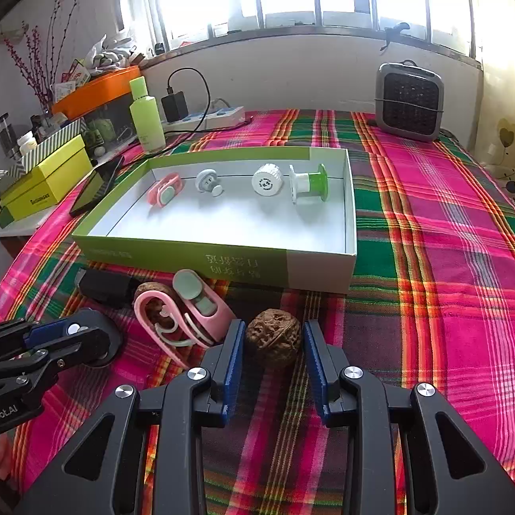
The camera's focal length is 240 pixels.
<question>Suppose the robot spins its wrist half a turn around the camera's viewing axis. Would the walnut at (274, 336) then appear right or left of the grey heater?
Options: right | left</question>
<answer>right</answer>
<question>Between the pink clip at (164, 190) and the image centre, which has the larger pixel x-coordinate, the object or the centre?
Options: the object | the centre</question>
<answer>the centre</answer>
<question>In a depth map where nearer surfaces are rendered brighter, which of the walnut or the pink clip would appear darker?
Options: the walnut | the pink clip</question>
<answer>the pink clip</answer>
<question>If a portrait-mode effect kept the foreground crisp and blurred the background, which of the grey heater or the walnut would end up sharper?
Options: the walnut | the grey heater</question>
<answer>the walnut</answer>
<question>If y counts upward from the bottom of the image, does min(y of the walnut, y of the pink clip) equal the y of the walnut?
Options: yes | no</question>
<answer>yes</answer>
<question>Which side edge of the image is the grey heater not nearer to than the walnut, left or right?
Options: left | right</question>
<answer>left</answer>
